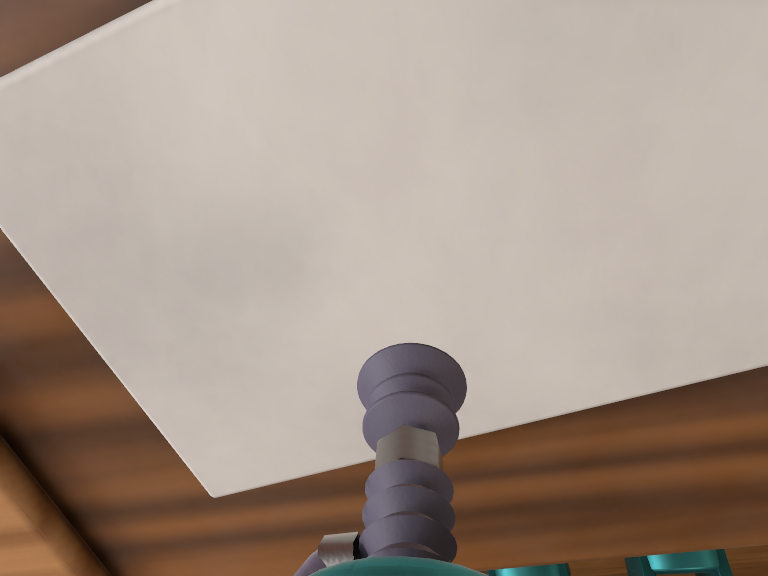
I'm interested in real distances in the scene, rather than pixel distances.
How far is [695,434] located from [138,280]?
25.1 cm

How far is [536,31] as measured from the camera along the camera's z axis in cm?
15.7

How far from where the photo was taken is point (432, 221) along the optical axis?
0.188 metres

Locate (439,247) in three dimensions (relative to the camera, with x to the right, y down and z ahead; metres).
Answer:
(0.020, -0.015, 0.193)

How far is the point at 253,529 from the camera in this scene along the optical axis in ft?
0.985

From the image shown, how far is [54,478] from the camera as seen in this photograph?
0.289 m

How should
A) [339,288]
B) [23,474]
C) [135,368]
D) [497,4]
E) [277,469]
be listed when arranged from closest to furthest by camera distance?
[497,4]
[339,288]
[135,368]
[277,469]
[23,474]

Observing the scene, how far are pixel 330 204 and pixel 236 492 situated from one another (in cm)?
16.1

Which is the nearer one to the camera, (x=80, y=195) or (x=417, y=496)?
(x=417, y=496)

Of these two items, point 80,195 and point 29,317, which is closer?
point 80,195

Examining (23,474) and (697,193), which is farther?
(23,474)

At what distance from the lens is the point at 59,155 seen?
18.5cm

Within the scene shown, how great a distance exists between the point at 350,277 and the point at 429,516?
0.122 metres

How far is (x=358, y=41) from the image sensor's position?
0.161 metres

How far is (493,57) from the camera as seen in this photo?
16.1cm

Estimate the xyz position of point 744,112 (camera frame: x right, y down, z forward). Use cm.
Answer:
(11.0, -5.4, 16.5)

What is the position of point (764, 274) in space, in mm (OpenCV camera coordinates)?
(135, -5, 191)

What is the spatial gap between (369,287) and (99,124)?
10.7 centimetres

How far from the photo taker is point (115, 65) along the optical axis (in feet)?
0.555

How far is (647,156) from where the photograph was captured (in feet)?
0.567

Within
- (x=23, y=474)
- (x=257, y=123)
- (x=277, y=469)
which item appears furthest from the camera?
(x=23, y=474)

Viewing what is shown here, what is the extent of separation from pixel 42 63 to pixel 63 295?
0.088 m

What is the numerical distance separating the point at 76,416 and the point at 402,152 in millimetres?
210
